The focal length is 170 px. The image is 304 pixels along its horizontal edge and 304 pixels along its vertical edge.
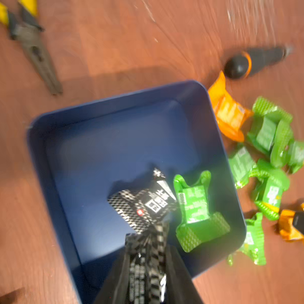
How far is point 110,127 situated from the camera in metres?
0.21

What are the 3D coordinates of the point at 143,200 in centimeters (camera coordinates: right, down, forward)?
(-1.0, 5.3, 19.3)

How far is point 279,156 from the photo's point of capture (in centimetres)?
27.7

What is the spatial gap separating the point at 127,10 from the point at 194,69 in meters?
0.12

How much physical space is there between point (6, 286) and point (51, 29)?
0.27 meters

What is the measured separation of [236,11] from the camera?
0.30 metres

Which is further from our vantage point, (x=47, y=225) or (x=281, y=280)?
(x=281, y=280)

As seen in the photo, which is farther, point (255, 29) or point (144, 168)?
point (255, 29)

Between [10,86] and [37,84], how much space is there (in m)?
0.03

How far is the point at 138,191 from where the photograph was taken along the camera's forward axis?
206mm

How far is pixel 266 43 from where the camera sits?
0.32 metres

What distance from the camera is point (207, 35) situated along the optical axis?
0.28 m

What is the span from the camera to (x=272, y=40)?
0.32m

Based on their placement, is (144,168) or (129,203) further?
(144,168)

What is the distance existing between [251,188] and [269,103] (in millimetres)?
130

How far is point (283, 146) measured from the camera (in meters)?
0.28

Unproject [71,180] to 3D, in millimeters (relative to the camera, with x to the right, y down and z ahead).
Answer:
(-94, 32, 196)
